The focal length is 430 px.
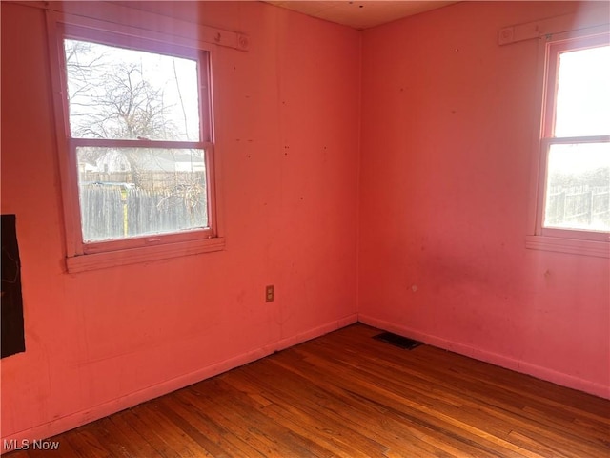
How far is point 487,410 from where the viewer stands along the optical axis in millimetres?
2486

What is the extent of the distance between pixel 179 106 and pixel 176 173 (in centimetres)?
41

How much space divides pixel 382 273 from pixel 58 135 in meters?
2.59

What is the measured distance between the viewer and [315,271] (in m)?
3.54

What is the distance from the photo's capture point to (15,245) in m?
2.08

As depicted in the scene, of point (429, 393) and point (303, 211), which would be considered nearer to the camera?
point (429, 393)

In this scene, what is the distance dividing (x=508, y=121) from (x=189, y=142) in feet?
6.82

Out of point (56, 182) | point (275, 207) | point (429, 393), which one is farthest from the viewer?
point (275, 207)

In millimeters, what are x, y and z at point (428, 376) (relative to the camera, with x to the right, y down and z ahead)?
(832, 992, 2908)

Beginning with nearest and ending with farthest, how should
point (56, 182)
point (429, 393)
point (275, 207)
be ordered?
point (56, 182), point (429, 393), point (275, 207)

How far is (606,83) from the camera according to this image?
2.48 meters

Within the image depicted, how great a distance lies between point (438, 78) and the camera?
3.16m

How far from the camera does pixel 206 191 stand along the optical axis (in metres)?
2.80

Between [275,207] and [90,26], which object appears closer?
[90,26]

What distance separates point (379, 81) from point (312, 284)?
1.74 meters

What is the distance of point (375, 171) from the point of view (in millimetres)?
3639

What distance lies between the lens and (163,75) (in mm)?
2562

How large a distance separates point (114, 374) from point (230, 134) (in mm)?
1620

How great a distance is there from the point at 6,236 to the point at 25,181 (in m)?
0.27

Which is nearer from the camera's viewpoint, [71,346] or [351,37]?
[71,346]

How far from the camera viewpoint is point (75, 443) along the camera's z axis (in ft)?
7.25

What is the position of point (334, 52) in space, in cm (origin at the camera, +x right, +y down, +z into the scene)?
(23, -140, 344)

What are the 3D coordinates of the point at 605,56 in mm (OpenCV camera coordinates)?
(1725, -987, 2475)
